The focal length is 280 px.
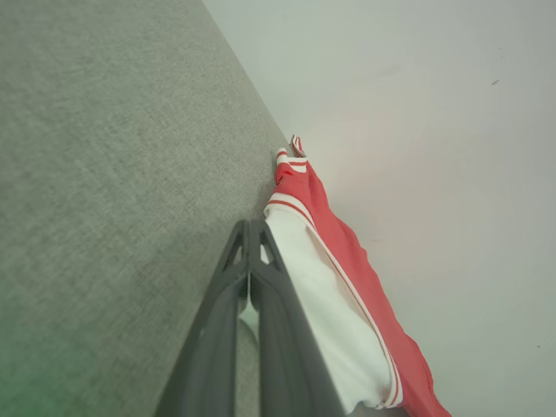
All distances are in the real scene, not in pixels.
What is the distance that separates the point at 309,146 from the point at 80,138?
0.416 meters

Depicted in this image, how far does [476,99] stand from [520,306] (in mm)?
410

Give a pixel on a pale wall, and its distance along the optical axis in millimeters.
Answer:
(454, 145), 447 millimeters

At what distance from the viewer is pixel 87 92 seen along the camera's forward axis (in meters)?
0.112

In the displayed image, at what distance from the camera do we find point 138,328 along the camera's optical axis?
9.4cm

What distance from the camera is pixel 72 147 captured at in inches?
3.83

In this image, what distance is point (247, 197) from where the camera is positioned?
198 millimetres

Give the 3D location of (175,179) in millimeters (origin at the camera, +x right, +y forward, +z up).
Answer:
(-52, 139, 15)

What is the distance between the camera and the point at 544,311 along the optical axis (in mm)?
547

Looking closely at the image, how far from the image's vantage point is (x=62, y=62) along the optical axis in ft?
0.350

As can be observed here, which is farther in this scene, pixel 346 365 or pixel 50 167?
pixel 346 365

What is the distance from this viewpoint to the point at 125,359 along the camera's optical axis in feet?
0.286

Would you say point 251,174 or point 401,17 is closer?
point 251,174

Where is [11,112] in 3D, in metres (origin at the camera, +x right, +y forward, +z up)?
(-0.090, 0.084, 0.033)

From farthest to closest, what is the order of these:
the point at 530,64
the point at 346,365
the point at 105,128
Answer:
1. the point at 530,64
2. the point at 346,365
3. the point at 105,128

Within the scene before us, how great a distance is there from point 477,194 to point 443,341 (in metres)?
0.359

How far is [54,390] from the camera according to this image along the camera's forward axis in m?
0.067

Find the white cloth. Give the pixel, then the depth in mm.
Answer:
(326, 300), 153 mm

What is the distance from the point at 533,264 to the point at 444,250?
0.467 ft
